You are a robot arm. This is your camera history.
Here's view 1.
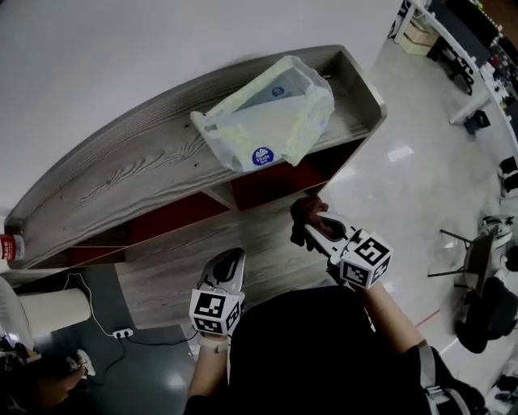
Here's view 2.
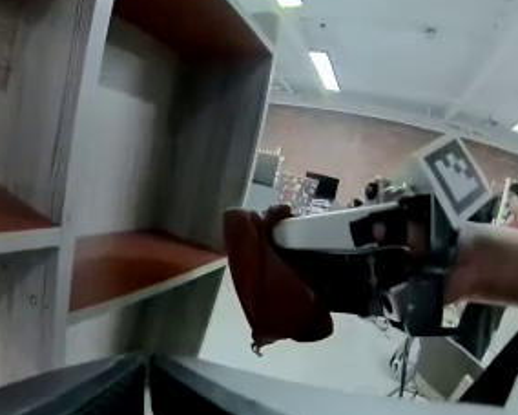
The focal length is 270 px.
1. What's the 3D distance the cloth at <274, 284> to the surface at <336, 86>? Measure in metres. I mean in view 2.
approx 4.58 metres
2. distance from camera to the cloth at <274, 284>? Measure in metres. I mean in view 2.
It's 0.23 metres away.
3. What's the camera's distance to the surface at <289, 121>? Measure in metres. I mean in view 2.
That's 5.29 metres.
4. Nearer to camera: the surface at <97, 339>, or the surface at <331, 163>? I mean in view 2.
The surface at <97, 339> is nearer.
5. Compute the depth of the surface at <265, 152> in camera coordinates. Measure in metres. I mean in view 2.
Approximately 2.62 metres.
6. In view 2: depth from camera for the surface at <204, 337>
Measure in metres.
Around 0.40 metres.
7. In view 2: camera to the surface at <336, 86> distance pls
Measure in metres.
Estimated at 4.24 metres.
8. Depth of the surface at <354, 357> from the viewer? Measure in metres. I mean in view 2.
2.13 metres from the camera.
